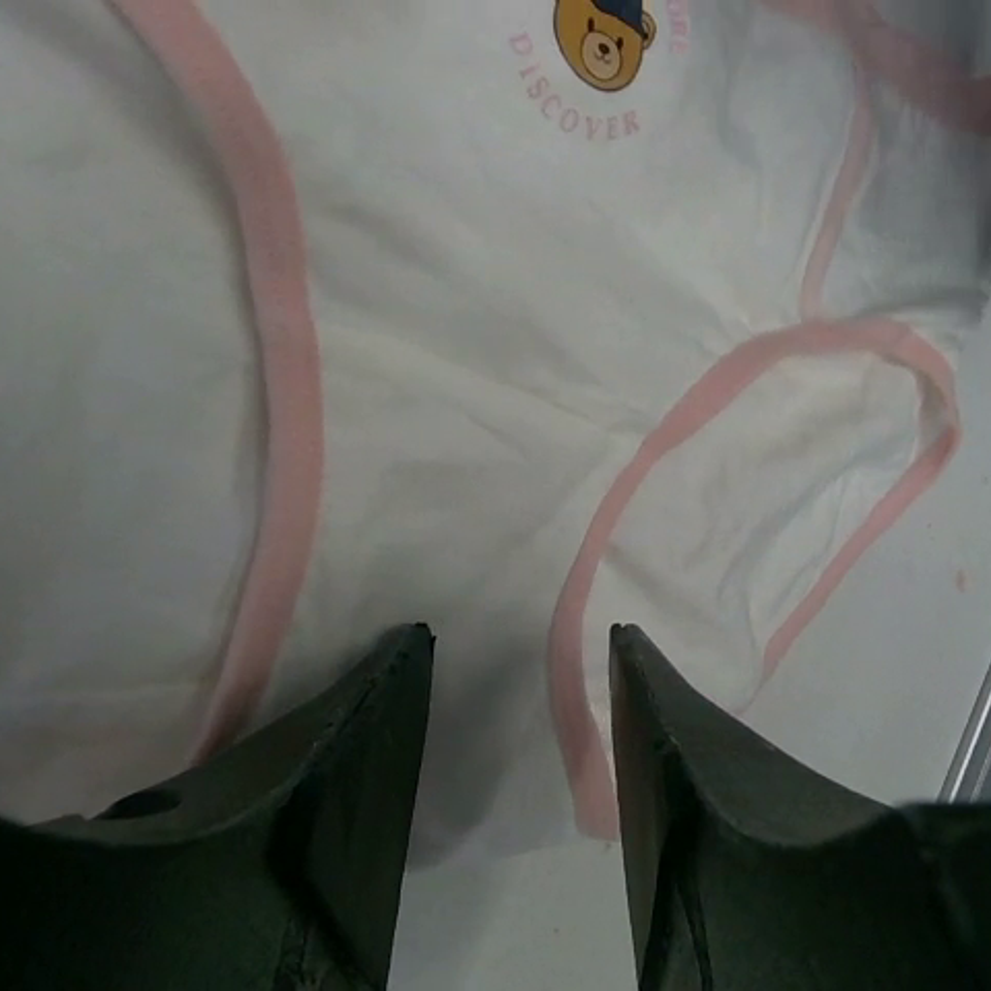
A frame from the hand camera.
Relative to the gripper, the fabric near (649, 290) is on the right.
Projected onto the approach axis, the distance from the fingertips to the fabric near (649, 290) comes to 0.07 metres.
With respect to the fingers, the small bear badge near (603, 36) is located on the right.
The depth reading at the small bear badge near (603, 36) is 0.15 metres.
